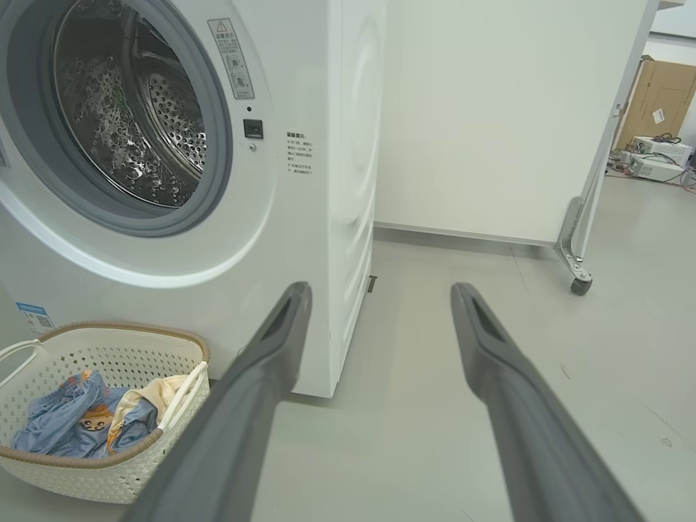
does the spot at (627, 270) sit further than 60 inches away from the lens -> no
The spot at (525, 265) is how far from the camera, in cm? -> 107.1 centimeters
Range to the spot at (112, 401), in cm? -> 54.4 centimeters
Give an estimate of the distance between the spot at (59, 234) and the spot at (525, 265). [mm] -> 1117 millimeters
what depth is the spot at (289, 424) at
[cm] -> 58.0 centimeters
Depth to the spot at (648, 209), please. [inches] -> 61.3 inches
